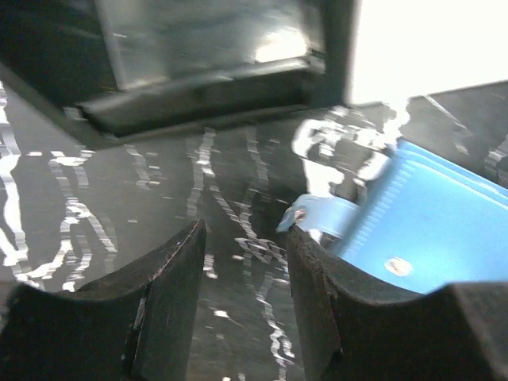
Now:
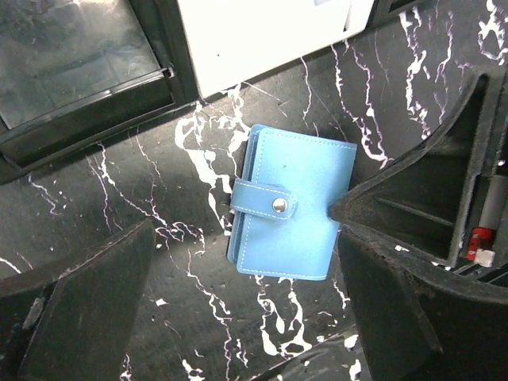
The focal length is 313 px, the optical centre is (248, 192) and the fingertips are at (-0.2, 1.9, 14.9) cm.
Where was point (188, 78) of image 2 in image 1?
[337, 73]
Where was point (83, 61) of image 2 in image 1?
[216, 21]
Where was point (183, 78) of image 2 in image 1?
[331, 73]
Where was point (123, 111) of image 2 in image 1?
[243, 99]
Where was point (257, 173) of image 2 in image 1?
[383, 211]
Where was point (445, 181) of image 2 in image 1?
out of view
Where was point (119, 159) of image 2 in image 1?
[225, 149]
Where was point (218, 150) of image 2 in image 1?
[345, 171]
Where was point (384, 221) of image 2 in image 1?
out of view
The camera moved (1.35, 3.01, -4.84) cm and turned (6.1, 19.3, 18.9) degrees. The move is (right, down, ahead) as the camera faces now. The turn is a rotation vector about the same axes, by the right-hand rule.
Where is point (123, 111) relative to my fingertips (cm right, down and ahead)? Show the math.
In image 1: (243, 99)
Lens distortion: small
Without the rotation = (243, 99) rotated by (-6.1, -19.3, -18.9) degrees = (109, 153)
Shift in y = 153 − 111 = 42 px
Pixels from centre = 153 − 192 = -39 px
Depth = (focal length × move down − pixels from centre × move ahead) ÷ shift = (313 × 3.01 − (-39) × (-4.84)) ÷ 42 = (942.13 − 188.76) ÷ 42 = 753.37 ÷ 42 = 17.9 cm
Right of the camera = (x − centre x) × depth ÷ focal length = (123 − 248) × 17.9 ÷ 313 = -7.1 cm
Down from the camera = (y − centre y) × depth ÷ focal length = (111 − 192) × 17.9 ÷ 313 = -4.6 cm
From the fingertips = (right, down, depth) − fingertips = (-7.1, -4.6, 17.9) − (-0.2, 1.9, 14.9) = (-6.9, -6.5, 3.0) cm
Between the fingers? no
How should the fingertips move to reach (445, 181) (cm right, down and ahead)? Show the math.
In image 1: out of view, so can't triangulate
Estimated depth ≈ 16.5 cm
Right of the camera ≈ 10.6 cm
Down from the camera ≈ -0.6 cm
From the fingertips = (right, down, depth) − fingertips = (10.6, -0.6, 16.5) − (-0.2, 1.9, 14.9) = (10.8, -2.5, 1.6) cm
Between the fingers? no
